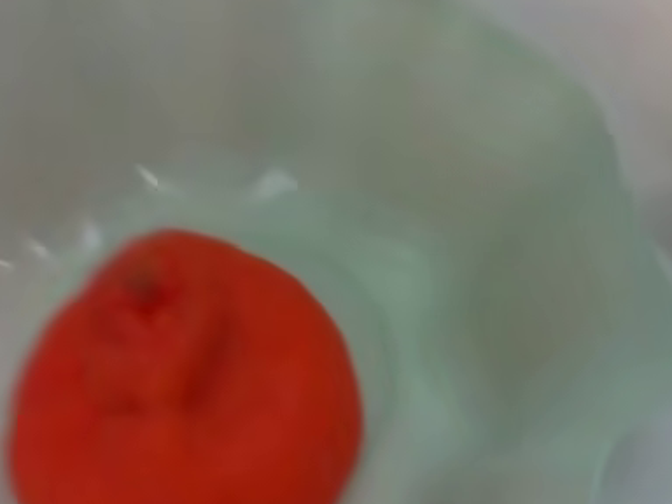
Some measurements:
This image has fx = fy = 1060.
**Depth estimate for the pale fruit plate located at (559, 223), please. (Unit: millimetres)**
258

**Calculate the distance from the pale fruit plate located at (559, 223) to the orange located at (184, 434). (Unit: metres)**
0.103

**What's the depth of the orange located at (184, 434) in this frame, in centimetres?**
22.5

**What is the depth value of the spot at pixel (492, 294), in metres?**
0.277

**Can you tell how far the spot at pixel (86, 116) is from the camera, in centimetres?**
30.1

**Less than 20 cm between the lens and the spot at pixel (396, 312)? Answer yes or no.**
No.

